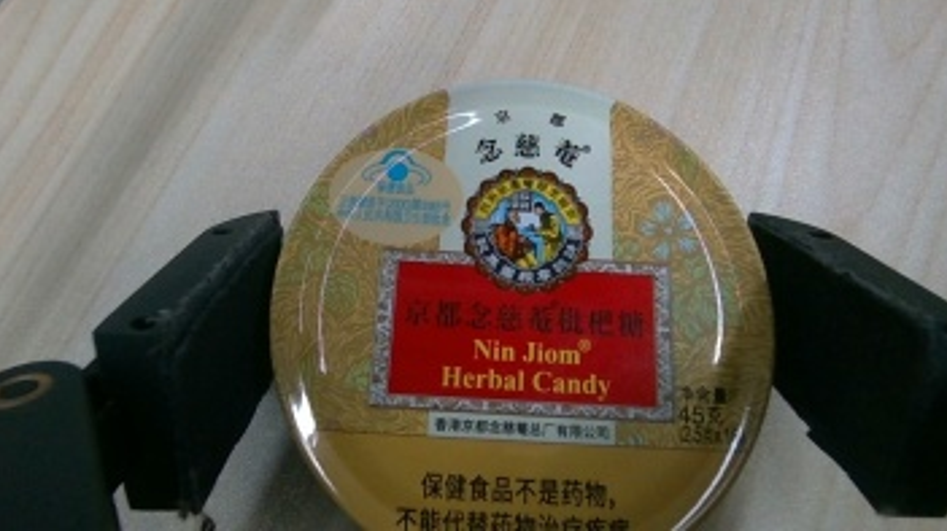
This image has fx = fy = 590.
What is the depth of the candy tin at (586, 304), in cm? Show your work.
True size: about 6.1 cm
Endpoints: (273, 304), (767, 304)
Apparent size = 767 - 273 = 494 px
Depth = focal length * true size / apparent size = 590 * 6.1 / 494 = 7.3 cm
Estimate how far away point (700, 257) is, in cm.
7.3
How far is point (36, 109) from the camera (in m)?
0.114
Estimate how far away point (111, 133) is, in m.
0.113
